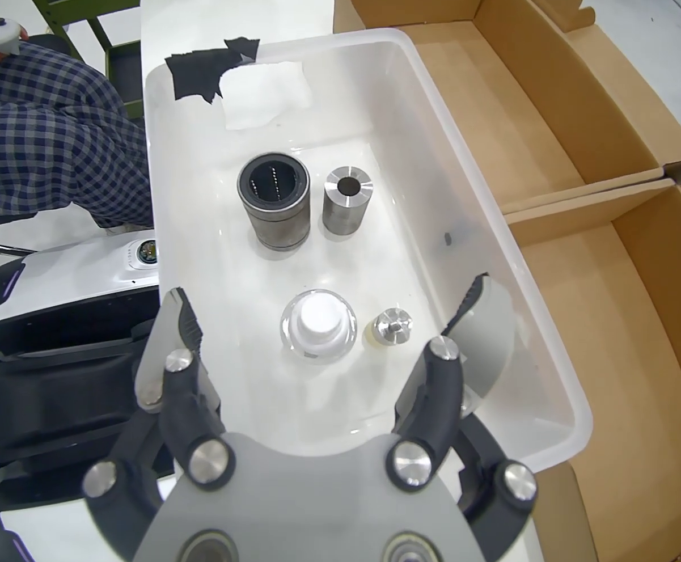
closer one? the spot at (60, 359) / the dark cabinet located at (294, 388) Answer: Dark cabinet not visible.
